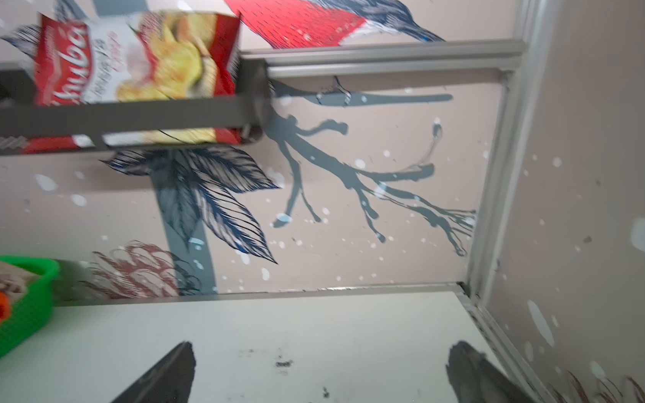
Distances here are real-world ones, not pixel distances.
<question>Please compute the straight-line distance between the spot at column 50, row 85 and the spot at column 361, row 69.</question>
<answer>roughly 41.2 cm</answer>
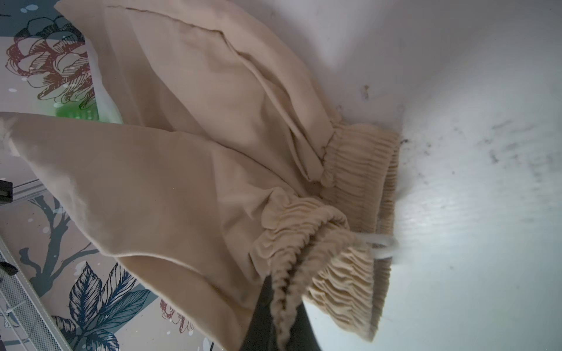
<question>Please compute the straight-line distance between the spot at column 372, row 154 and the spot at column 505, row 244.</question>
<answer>roughly 7.8 cm</answer>
